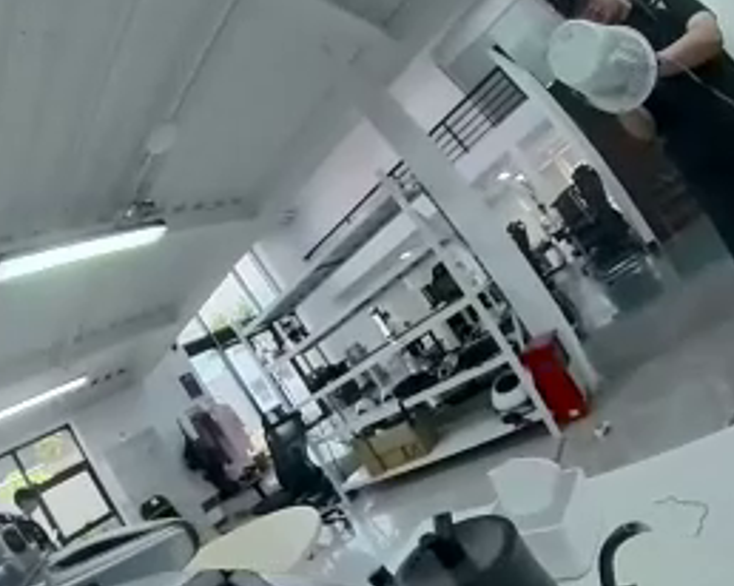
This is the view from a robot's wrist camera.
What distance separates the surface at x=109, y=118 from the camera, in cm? About 198 centimeters
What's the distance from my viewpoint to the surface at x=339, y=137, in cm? About 359 centimeters
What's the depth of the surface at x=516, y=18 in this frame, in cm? About 749 centimeters
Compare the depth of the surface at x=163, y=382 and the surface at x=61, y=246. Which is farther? The surface at x=163, y=382
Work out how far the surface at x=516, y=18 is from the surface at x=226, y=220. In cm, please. About 703 centimeters
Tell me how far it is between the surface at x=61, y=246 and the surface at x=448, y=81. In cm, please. About 784 centimeters
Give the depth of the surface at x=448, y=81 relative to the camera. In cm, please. About 810 centimeters
